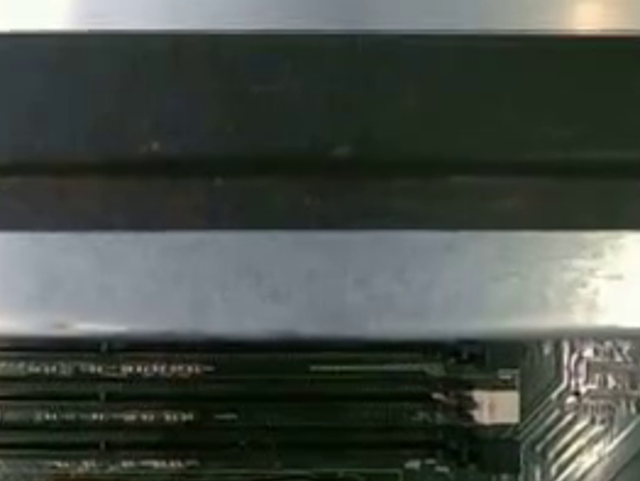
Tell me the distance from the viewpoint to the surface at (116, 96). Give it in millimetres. 58 millimetres, roughly.
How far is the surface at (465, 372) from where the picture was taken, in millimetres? Around 204 millimetres.
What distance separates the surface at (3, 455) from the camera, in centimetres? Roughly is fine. Close to 20 centimetres.
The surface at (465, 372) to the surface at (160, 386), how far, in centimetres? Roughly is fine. Estimated: 6 centimetres.
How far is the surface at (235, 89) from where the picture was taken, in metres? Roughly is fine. Approximately 0.06 metres.
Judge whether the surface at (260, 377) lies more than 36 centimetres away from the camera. No.
